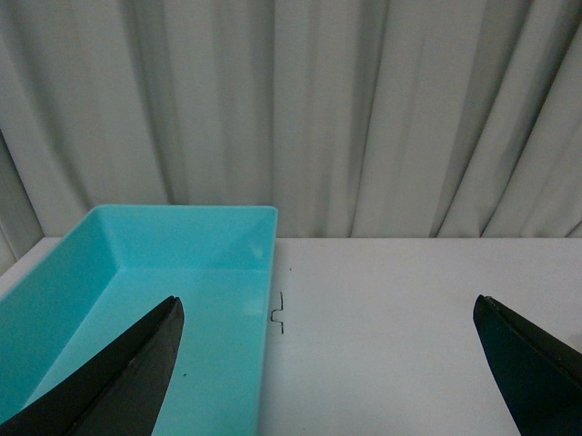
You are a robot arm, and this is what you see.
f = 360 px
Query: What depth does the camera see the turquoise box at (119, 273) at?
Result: 52 cm.
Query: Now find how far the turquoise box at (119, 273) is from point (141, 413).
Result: 49 cm.
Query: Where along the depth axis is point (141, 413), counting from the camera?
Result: 8 cm.
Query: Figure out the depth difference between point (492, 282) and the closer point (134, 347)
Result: 44 cm.
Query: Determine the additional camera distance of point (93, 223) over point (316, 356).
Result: 6 cm.
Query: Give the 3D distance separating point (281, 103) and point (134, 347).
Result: 43 cm.
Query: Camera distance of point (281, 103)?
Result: 47 cm.
